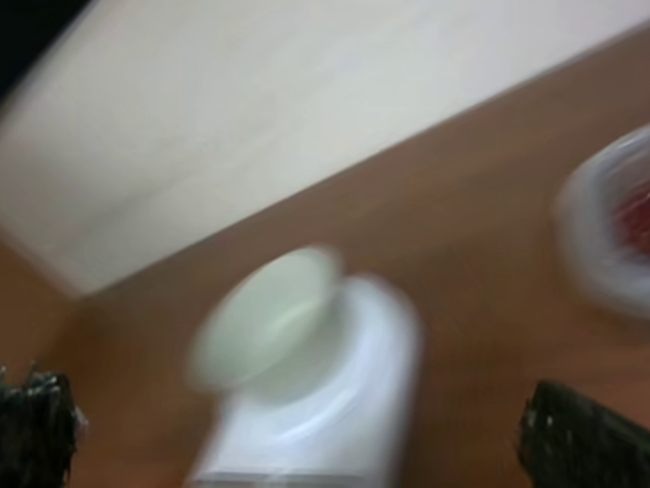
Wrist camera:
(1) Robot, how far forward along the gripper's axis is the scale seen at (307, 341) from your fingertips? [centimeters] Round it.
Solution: 16 centimeters
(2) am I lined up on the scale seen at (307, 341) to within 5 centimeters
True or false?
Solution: False
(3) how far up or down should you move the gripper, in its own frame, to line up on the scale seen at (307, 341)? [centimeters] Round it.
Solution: Down by 11 centimeters
